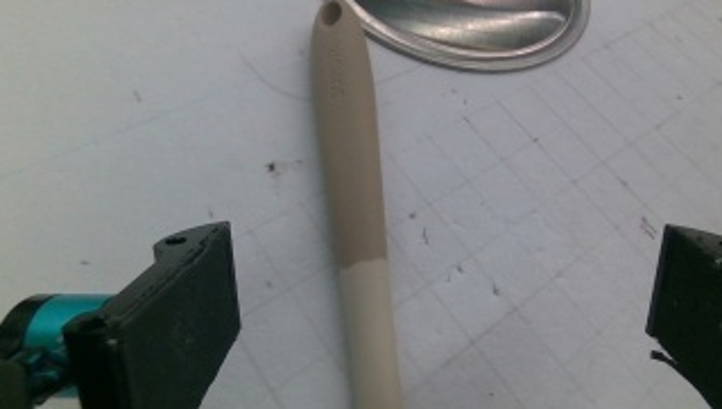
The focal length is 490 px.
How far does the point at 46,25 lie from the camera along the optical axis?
19.9 centimetres

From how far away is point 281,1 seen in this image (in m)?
0.22

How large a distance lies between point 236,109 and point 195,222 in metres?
0.05

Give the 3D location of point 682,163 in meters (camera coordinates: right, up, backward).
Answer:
(0.142, 0.018, -0.207)

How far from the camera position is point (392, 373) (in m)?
0.14

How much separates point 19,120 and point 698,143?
10.77 inches

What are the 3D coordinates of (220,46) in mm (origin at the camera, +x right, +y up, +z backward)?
(-56, 64, -205)

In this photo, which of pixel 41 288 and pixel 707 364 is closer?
pixel 707 364

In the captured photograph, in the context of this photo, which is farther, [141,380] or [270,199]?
[270,199]

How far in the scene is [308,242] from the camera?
0.17 m

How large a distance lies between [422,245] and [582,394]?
0.07 metres

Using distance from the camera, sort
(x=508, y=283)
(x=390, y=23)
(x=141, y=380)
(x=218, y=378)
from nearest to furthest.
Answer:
(x=141, y=380) → (x=218, y=378) → (x=508, y=283) → (x=390, y=23)

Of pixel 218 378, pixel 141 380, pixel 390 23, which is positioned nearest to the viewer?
pixel 141 380

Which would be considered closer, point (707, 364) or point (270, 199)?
point (707, 364)

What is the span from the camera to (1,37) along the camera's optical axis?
0.633 ft

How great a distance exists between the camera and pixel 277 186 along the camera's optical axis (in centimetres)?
17.6

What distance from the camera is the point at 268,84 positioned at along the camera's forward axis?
0.651 feet

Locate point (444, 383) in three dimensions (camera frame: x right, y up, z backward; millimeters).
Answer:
(26, -55, -148)

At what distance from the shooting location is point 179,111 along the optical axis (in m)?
0.19

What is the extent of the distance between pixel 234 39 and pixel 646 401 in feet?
0.67

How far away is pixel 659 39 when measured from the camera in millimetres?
249

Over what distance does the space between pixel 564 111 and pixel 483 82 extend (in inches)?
1.52

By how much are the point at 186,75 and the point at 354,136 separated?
0.07m
